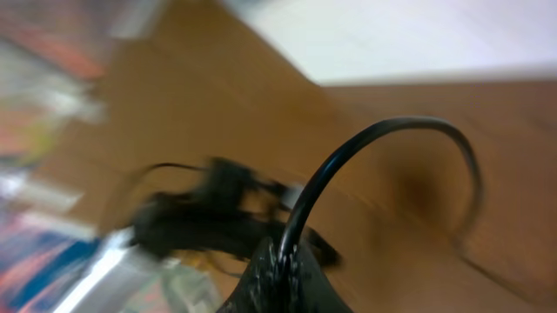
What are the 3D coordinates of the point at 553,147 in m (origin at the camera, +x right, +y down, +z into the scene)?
(0.469, -0.013, 0.474)

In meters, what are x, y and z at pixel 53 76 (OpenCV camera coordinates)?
(-0.555, -0.197, 0.698)

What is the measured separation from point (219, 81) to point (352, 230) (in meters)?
0.60

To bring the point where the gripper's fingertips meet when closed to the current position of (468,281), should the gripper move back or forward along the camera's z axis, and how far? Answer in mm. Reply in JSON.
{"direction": "forward", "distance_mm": 360}

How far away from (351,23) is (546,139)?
1.546 feet

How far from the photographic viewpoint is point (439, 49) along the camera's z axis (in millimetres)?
602

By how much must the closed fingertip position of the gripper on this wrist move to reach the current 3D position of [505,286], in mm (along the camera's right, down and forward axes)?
(343, 162, 324)

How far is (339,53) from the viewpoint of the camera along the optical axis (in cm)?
84.6

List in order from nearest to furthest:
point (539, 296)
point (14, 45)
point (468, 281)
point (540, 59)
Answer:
point (539, 296) < point (468, 281) < point (540, 59) < point (14, 45)

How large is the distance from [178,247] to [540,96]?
687mm

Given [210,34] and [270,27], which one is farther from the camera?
[270,27]

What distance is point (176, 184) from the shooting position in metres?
0.91

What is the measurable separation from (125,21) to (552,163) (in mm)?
971

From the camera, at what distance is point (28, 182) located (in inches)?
28.20

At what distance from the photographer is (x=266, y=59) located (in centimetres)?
97.2

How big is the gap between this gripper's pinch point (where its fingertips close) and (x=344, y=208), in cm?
67.3

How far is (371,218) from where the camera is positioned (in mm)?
656

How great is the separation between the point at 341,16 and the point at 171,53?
0.49 m

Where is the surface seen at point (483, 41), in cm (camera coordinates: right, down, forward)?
(38.9, -21.3, 52.3)

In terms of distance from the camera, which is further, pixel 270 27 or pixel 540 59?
pixel 270 27

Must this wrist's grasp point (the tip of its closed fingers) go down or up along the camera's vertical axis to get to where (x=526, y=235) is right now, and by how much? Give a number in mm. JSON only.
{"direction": "down", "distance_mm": 90}

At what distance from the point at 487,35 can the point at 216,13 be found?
70.7cm

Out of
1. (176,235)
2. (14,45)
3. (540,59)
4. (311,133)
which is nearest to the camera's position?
(176,235)

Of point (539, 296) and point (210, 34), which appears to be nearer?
point (539, 296)

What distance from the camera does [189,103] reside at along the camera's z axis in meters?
0.87

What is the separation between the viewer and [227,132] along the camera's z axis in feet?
3.11

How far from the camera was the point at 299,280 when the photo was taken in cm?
6.2
